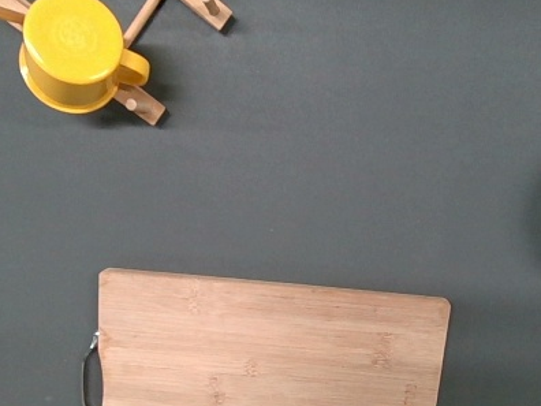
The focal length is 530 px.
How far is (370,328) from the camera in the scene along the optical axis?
1.591 feet

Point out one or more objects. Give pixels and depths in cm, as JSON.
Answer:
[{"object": "board", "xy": [272, 394], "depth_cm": 49.8}]

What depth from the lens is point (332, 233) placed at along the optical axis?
1.617ft

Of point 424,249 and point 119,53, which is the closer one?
point 119,53

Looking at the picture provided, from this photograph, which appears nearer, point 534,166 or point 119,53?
point 119,53

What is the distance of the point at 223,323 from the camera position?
0.497 meters

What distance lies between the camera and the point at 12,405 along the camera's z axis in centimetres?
53.1

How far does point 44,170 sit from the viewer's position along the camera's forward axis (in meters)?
0.507

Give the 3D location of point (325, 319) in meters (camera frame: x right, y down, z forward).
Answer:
(0.052, 0.109, 0.488)

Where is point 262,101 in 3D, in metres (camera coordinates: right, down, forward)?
(-0.006, -0.090, 0.488)

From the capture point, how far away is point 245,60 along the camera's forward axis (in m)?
0.486

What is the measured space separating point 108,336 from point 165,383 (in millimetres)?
72

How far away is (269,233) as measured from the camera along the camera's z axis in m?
0.497

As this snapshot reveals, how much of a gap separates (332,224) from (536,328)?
0.220 meters

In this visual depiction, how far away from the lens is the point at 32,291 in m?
0.518

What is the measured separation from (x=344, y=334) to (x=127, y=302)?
0.684ft

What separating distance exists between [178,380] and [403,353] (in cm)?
21.9
